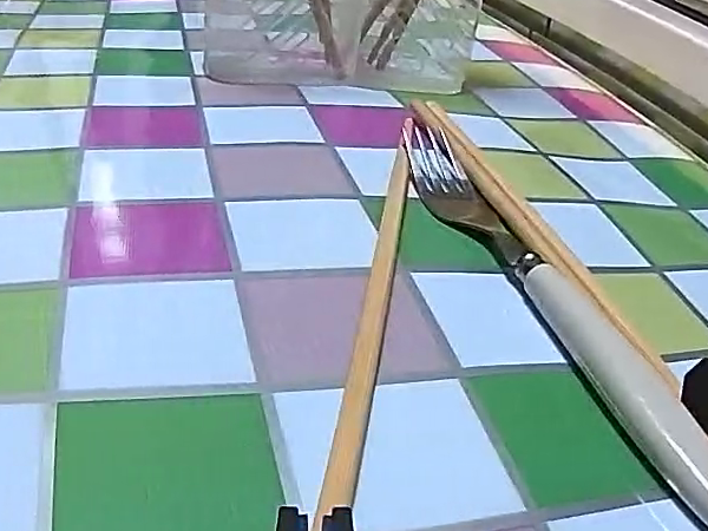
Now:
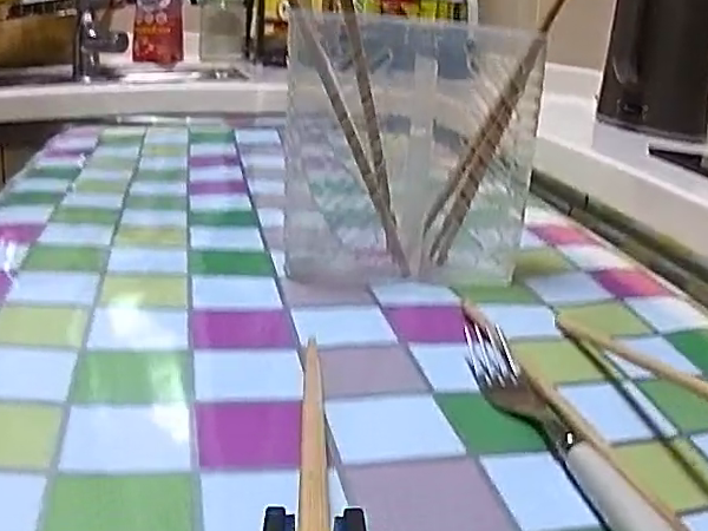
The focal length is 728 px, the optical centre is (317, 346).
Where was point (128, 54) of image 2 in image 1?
out of view
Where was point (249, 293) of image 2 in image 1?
[159, 91]
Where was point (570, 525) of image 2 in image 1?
[525, 361]
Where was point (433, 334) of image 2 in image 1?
[366, 137]
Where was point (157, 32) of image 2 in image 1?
out of view
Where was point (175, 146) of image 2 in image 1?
out of view
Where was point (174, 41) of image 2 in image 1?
out of view
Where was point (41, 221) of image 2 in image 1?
out of view
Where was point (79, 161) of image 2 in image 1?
out of view
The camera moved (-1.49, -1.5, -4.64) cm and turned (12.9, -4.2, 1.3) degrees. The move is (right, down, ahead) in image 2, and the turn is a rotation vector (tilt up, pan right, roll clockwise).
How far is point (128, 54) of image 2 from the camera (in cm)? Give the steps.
Match in image 1: out of view, so can't triangulate
Depth ≈ 136.0 cm
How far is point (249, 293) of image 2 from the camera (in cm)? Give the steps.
Match in image 1: (159, 91)
Lens distortion: too large to triangulate
Depth ≈ 40.3 cm
